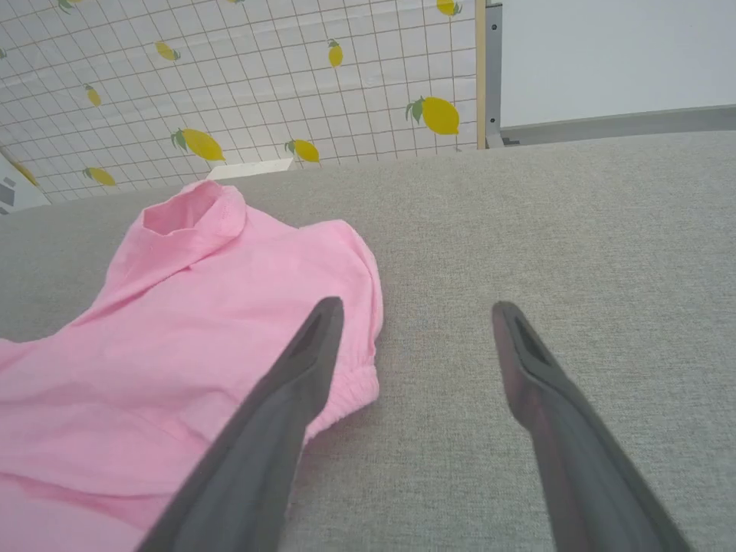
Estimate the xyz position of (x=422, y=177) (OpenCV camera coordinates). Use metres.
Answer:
(0.049, -0.089, 0.338)

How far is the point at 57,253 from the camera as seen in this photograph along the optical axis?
1.217ft

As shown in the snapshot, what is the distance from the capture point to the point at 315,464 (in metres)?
0.190

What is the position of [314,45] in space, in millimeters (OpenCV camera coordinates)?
(-101, -435, 717)

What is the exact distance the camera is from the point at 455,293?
244mm

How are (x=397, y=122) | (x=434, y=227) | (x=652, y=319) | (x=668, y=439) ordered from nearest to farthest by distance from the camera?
(x=668, y=439) < (x=652, y=319) < (x=434, y=227) < (x=397, y=122)

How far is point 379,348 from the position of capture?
228mm

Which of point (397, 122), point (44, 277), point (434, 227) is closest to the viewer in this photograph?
point (434, 227)

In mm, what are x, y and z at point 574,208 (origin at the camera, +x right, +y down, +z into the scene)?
(155, -51, 271)

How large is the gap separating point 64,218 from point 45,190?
852mm

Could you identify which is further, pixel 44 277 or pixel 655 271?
pixel 44 277

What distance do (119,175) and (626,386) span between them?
3.819 feet

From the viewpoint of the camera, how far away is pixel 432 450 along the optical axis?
18.2 cm

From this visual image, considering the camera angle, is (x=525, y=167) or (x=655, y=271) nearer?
(x=655, y=271)

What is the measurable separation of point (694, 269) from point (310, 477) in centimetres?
25.1

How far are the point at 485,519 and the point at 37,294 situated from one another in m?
0.375

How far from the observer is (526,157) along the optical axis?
33.4 cm

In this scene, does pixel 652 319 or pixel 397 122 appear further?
pixel 397 122

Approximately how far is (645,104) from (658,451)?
1.004 m

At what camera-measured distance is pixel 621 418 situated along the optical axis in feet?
0.544

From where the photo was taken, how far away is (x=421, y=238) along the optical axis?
28.4 cm

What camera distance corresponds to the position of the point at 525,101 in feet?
2.893

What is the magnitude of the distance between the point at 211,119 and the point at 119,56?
7.85 inches
